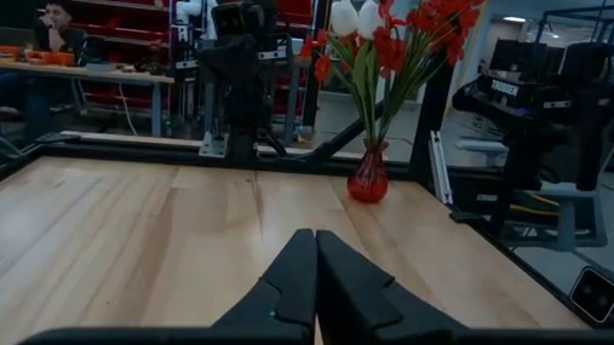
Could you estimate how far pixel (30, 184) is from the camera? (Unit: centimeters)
55.8 centimeters
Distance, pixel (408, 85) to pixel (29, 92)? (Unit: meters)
3.175 meters
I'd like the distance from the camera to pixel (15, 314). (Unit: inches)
12.3 inches
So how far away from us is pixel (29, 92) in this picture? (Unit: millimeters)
2796 millimeters
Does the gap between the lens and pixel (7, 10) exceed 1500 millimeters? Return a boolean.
True
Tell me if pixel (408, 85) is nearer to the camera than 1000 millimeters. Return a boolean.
True
